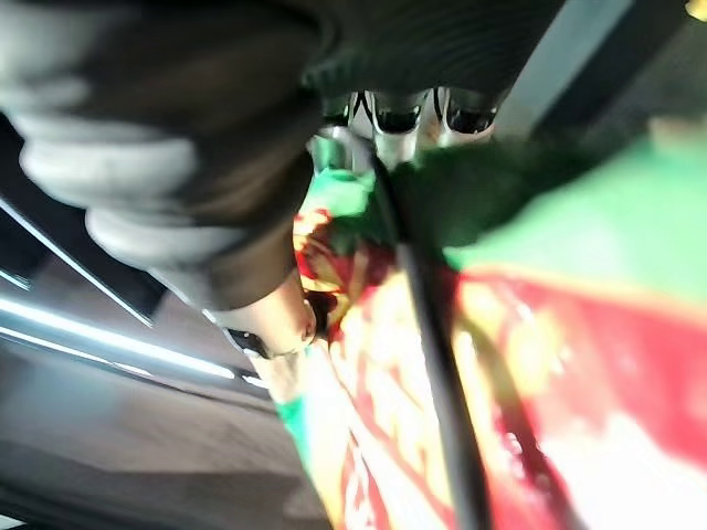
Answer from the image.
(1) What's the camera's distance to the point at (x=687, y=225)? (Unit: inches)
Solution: 3.1 inches, roughly.
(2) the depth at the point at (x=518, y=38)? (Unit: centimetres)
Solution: Depth: 7.1 centimetres.
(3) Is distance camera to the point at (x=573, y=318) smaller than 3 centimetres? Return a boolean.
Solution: False
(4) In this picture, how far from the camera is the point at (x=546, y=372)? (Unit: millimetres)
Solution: It's about 77 millimetres away.
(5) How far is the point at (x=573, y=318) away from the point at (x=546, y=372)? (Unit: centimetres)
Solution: About 1.4 centimetres apart.
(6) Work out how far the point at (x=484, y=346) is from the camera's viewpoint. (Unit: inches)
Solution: It's roughly 3.4 inches from the lens.
